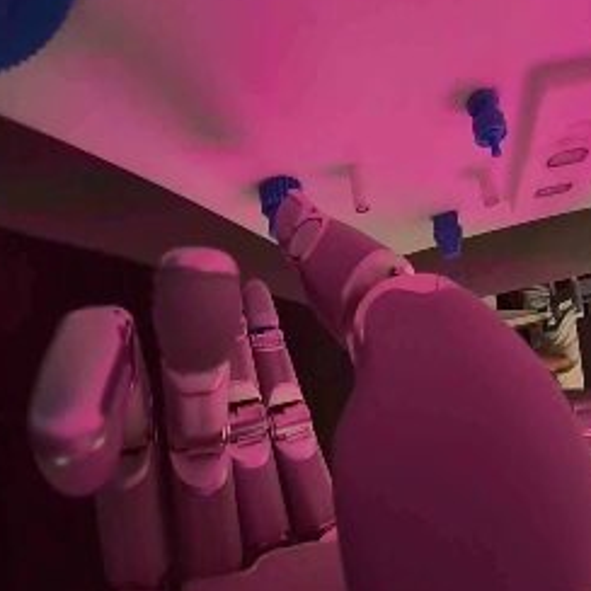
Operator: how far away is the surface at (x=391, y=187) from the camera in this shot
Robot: 18.0 centimetres
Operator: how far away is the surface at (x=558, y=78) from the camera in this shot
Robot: 9.0 centimetres
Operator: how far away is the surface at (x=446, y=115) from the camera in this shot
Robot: 12.3 centimetres
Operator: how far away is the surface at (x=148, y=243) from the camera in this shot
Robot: 22.0 centimetres
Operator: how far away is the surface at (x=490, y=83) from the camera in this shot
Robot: 10.4 centimetres
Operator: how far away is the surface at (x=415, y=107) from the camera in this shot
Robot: 12.1 centimetres
